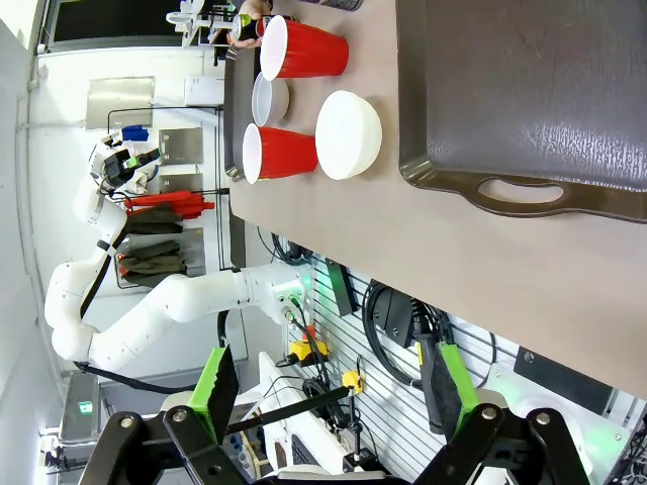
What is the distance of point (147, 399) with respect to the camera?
4.17 metres

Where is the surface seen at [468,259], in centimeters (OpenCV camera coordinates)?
(13.9, 0.9, 34.8)

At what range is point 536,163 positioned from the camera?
26.6 cm

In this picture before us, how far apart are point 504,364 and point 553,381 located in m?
0.09

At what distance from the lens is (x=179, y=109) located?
13.268 ft

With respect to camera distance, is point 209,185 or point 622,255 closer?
point 622,255

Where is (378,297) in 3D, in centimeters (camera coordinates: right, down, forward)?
(10.0, 9.4, 72.1)

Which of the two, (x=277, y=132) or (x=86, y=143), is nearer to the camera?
(x=277, y=132)

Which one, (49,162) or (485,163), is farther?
(49,162)

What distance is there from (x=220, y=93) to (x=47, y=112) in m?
2.27

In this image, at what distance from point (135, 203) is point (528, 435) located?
4.56m

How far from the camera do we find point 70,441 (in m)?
3.05

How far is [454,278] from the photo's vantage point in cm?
36.7

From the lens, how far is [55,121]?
3.38 meters

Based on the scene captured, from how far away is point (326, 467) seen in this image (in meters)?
0.90

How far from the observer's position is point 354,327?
33.17 inches

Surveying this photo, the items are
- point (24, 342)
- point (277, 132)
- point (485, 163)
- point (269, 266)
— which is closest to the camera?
point (485, 163)

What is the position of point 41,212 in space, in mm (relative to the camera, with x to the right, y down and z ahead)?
(-3551, -466, 3560)

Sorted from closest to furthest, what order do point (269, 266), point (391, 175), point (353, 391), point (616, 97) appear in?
point (616, 97)
point (391, 175)
point (353, 391)
point (269, 266)

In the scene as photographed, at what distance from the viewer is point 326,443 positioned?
0.88m

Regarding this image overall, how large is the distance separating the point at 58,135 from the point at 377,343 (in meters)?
4.60

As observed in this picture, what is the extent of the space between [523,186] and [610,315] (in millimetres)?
130

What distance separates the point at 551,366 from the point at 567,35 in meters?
0.39
